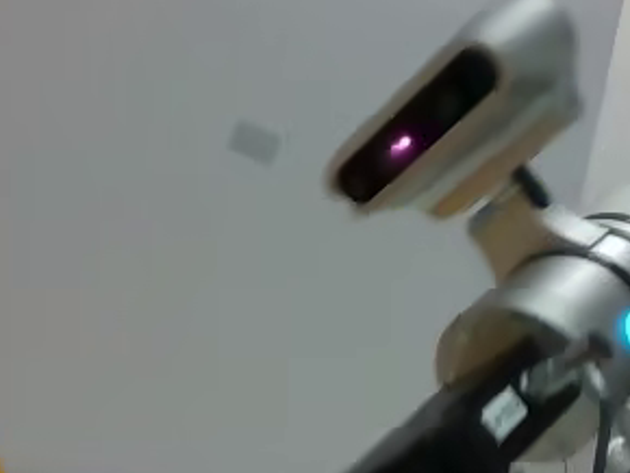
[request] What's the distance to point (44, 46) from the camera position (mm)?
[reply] Approximately 865 millimetres
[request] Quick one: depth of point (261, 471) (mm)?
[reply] Approximately 857 millimetres
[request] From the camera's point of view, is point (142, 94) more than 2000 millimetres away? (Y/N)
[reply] N
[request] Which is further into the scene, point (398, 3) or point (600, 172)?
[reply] Point (600, 172)
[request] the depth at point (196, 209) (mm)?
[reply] Approximately 857 millimetres
